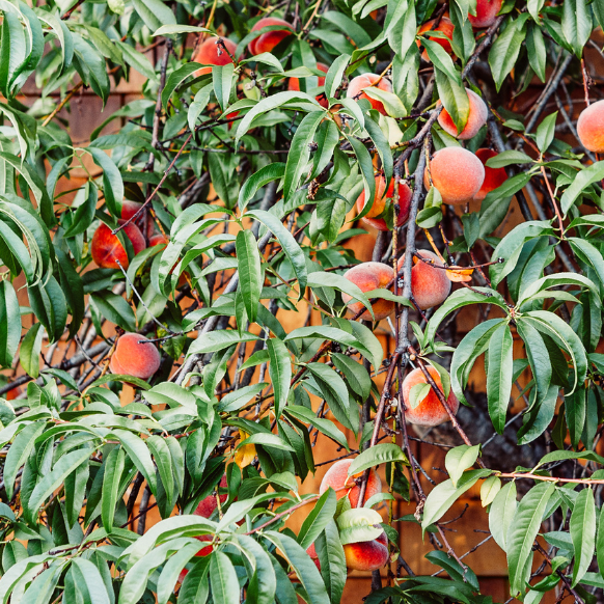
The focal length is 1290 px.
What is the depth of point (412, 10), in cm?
140.2
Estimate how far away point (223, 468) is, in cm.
130.1
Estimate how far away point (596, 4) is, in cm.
149.1
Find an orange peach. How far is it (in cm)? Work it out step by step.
Pixel: (429, 401)
Endpoints: (408, 373), (442, 423)
Apparent size = √((442 − 408)² + (423 − 373)²) = 60 px
Actual size ≈ 6.5 cm
Depth = focal length × actual size ÷ apparent size = 1290 × 6.5 ÷ 60 = 139.8 cm
